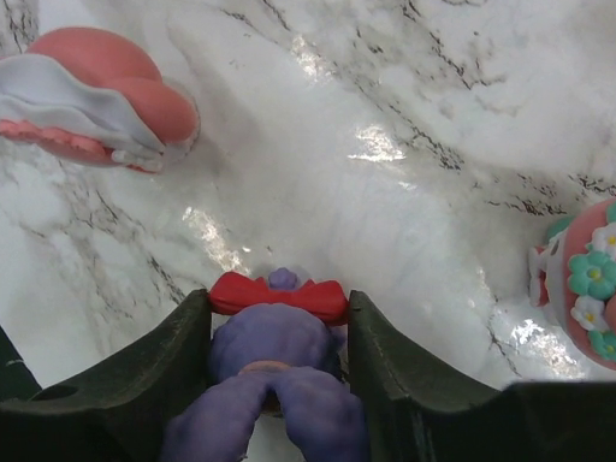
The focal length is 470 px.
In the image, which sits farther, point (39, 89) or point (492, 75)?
point (492, 75)

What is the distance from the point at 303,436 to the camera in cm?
9.2

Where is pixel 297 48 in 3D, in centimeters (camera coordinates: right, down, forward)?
(-0.4, -6.3, 16.6)

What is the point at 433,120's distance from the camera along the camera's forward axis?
15.9 cm

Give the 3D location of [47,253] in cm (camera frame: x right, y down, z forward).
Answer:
(-10.0, 0.8, 17.8)

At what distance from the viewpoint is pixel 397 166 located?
16.0 cm

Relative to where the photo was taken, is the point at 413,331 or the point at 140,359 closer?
the point at 140,359

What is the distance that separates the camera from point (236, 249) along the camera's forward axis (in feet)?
0.55

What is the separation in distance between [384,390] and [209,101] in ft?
0.41

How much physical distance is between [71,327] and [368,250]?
0.378ft

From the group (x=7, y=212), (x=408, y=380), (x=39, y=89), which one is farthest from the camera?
(x=7, y=212)

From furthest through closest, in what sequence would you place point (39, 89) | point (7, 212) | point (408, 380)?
1. point (7, 212)
2. point (39, 89)
3. point (408, 380)

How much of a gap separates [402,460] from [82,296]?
146 mm

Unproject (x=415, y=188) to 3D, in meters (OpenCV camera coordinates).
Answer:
(0.036, -0.014, 0.159)

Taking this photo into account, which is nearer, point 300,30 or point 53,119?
point 53,119

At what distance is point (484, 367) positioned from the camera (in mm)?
155

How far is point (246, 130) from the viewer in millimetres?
168

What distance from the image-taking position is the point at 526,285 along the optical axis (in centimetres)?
15.4

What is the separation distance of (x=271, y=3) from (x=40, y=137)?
9.3 cm

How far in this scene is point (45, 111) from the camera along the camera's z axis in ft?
0.38

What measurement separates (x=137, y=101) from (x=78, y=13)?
0.285ft

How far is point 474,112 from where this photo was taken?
0.16 m

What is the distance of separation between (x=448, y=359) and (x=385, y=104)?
88 mm
